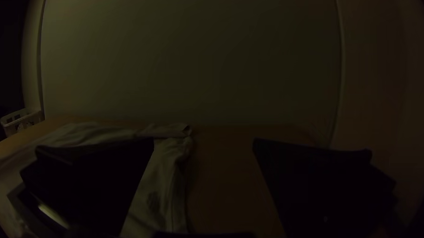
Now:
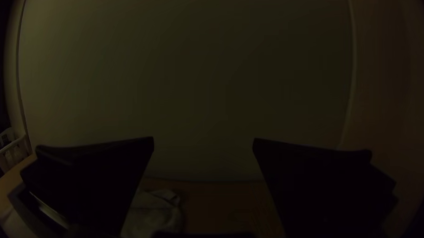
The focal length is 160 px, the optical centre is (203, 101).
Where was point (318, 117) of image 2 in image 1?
[312, 68]
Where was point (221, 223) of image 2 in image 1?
[231, 147]
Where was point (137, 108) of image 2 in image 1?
[159, 57]
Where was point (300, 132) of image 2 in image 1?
[298, 79]
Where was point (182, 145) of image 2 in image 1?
[195, 88]
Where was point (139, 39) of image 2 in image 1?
[163, 5]
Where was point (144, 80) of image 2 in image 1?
[166, 33]
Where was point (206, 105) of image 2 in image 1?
[215, 51]
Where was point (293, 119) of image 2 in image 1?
[290, 66]
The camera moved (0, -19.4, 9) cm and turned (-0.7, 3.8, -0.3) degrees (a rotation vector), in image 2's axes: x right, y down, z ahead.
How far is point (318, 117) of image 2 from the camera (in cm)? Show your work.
Match in image 1: (312, 68)
Lens distortion: too large to triangulate
Depth ≈ 45.1 cm
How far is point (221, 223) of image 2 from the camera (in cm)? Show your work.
Match in image 1: (231, 147)
Lens distortion: too large to triangulate
Depth ≈ 31.3 cm
